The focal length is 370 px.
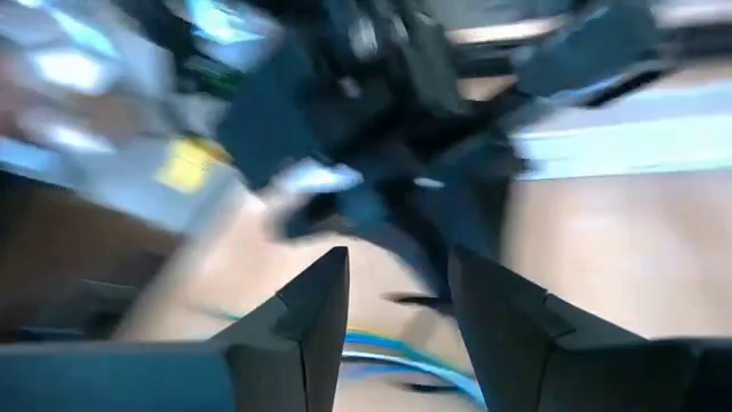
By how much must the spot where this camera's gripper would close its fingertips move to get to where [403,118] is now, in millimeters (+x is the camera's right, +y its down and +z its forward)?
(4, -50, 23)

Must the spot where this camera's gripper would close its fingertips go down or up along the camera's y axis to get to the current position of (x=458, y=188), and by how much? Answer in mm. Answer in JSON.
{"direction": "up", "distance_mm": 25}

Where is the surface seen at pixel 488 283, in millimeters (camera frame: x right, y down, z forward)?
(27, 17, 79)

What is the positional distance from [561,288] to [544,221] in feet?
0.206

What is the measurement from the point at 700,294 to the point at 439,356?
16.4cm

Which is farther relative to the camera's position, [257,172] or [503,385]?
[257,172]

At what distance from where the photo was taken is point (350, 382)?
0.762 ft

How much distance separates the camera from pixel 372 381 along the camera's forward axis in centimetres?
23.0

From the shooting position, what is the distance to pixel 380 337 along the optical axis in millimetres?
251

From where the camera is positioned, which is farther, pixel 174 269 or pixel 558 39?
pixel 174 269

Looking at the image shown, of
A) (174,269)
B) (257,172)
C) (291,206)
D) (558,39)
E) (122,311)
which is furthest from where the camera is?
(174,269)

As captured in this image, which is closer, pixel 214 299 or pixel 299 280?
pixel 299 280

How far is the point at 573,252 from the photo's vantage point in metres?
0.266

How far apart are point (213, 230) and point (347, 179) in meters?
0.256

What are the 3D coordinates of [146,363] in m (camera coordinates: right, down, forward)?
(-0.020, 0.014, 0.033)

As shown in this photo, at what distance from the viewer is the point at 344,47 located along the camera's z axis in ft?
0.331

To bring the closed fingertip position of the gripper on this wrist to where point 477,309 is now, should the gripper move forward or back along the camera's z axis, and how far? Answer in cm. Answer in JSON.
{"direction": "back", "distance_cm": 2.4}

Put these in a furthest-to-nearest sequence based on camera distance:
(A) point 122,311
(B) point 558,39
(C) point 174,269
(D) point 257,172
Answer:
(C) point 174,269
(A) point 122,311
(D) point 257,172
(B) point 558,39

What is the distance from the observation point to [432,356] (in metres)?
0.233

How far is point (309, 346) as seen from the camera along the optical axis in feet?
0.196

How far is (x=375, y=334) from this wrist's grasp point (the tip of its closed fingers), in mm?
160

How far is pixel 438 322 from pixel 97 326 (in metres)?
0.246

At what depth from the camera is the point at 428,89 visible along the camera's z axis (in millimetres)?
130

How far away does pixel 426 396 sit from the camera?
0.710 ft

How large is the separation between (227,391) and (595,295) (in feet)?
0.869

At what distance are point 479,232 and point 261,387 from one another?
11.4cm

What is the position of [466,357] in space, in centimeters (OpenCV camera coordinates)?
(6.4, 9.4, 22.8)
